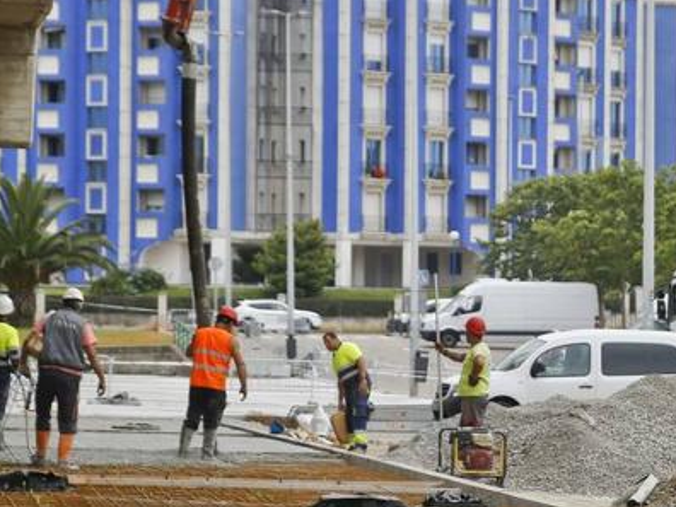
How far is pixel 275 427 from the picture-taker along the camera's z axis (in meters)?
29.8

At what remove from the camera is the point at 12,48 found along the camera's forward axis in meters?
24.1

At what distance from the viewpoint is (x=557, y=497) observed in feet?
73.2

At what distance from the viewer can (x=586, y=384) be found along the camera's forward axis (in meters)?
30.8

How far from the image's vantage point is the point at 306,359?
58605mm

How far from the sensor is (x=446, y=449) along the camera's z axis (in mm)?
24269

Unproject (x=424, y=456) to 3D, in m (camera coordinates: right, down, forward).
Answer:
(0.97, 2.29, 25.29)

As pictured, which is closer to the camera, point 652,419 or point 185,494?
point 185,494

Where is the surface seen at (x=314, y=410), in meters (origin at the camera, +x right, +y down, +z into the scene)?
(-0.31, 2.13, 30.64)

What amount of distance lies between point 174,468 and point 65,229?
43158 mm

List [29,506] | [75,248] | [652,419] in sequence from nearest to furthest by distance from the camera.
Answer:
1. [29,506]
2. [652,419]
3. [75,248]

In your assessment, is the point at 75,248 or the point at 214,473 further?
the point at 75,248

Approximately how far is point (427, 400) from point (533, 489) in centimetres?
1755

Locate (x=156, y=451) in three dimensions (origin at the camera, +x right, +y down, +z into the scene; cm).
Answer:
(-197, 215, 2467)

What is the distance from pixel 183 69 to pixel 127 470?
16.0m

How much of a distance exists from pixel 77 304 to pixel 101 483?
3474 millimetres

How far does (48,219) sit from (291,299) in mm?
10701

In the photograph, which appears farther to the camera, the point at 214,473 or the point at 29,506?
the point at 214,473

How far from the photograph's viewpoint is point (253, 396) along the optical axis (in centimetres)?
4538

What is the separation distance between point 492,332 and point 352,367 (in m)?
40.4

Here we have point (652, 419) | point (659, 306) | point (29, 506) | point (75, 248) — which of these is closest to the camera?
point (29, 506)

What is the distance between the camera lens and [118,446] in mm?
25579

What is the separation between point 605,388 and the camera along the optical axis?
30751 mm
